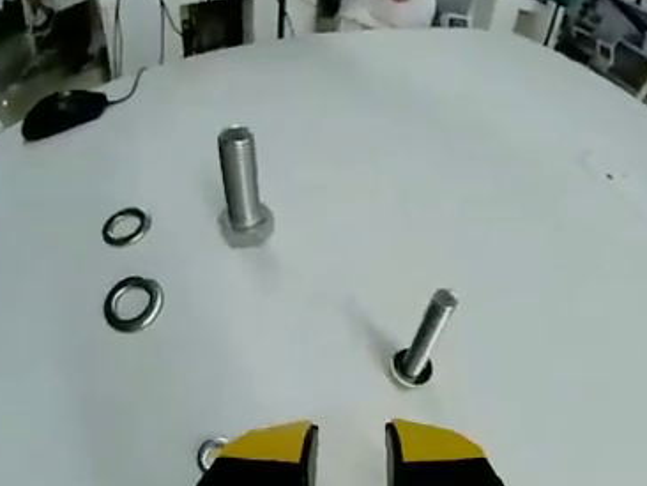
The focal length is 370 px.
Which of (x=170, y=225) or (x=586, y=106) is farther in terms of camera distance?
(x=586, y=106)

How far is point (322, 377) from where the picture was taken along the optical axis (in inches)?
6.38

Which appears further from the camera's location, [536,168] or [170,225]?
[536,168]

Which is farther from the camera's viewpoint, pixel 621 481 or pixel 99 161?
pixel 99 161

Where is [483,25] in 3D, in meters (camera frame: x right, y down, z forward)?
(1.303, -1.824, 2.521)

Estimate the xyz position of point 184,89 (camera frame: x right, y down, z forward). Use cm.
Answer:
(-16.0, -17.8, 38.4)

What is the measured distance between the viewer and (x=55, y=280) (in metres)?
0.19

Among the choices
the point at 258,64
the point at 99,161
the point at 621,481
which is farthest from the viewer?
the point at 258,64

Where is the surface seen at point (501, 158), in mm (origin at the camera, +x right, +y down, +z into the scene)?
(160, -78, 305)

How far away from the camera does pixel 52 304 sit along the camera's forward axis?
0.18 metres

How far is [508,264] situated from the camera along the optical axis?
0.21 metres

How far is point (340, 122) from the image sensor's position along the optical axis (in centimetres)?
32.8

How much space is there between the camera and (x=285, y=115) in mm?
335

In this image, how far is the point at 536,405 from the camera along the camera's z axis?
150mm

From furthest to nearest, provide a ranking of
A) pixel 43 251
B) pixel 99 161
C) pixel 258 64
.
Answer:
1. pixel 258 64
2. pixel 99 161
3. pixel 43 251

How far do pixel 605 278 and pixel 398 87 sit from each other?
0.30 meters

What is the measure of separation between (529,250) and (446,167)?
0.323 ft

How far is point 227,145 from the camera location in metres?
0.17

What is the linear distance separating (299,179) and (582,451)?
246mm

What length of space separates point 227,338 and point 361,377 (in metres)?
0.07

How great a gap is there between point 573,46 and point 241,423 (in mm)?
5021

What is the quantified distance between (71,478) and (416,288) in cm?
20.2

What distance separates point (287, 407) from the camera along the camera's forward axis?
0.496 ft
